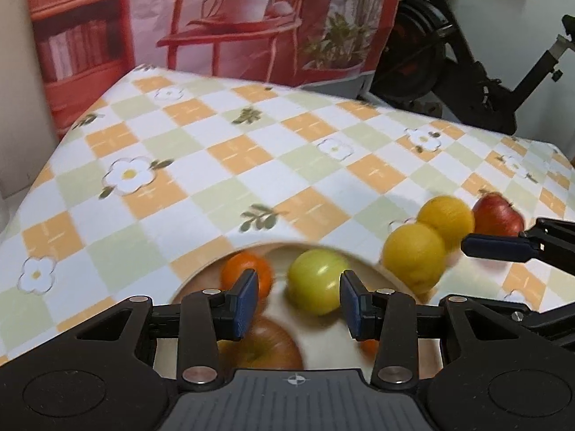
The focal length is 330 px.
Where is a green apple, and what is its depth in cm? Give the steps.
Pixel: (319, 286)
Edges: (306, 314), (324, 249)
Size in the image = sqrt((324 - 306)**2 + (314 - 249)**2) = 67 px
Actual size ~ 4.7 cm
Distance = focal length * actual size / size in the image = 330 * 4.7 / 67 = 23.1 cm
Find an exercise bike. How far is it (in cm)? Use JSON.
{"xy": [481, 67], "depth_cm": 97.9}
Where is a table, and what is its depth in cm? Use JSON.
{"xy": [259, 165], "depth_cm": 35.1}
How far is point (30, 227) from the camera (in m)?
0.24
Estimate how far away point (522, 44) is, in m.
1.08
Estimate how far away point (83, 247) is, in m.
0.24
